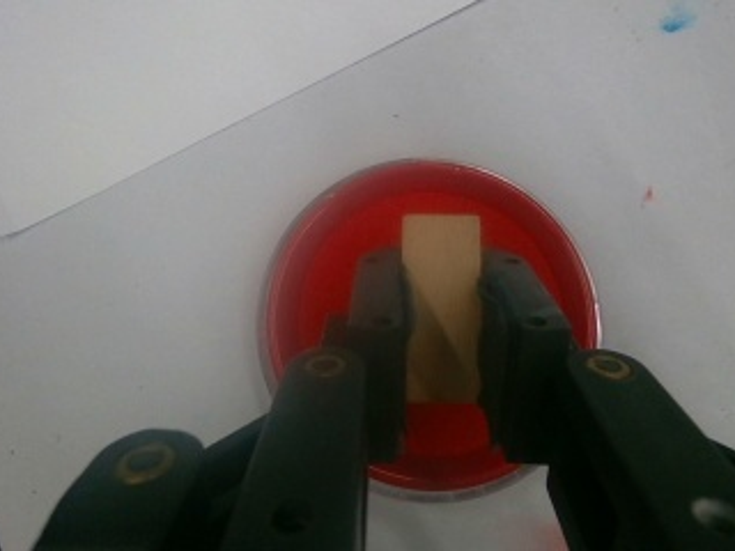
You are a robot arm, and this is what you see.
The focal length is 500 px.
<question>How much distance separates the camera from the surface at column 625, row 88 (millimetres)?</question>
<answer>roughly 142 mm</answer>
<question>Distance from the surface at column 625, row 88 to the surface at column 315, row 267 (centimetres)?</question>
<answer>roughly 10.6 cm</answer>
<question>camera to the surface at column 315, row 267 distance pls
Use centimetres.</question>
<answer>roughly 11.7 cm</answer>
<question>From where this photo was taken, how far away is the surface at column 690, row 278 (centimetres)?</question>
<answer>roughly 12.9 cm</answer>
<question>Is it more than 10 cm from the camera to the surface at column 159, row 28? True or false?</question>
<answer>true</answer>
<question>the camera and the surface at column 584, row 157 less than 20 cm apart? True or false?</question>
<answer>true</answer>
